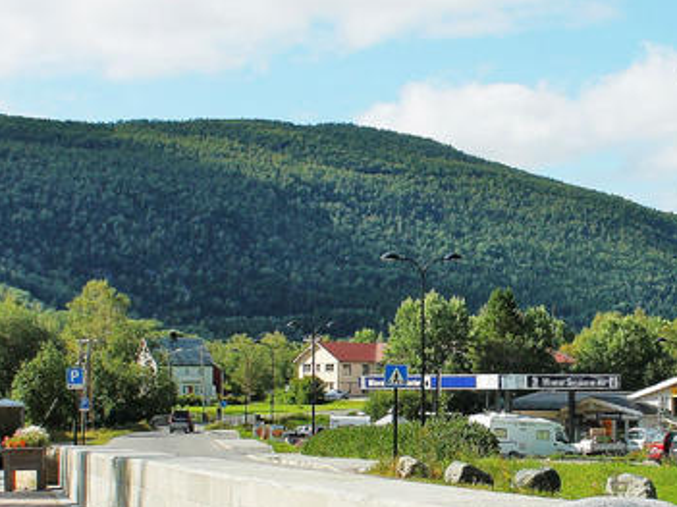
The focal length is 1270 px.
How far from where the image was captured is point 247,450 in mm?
61577

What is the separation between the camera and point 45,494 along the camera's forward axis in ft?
89.6

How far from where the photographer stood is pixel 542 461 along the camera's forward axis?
150ft

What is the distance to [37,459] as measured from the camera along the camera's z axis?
29.0 meters

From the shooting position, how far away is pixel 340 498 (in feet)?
29.3

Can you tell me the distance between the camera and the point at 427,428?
43.8m
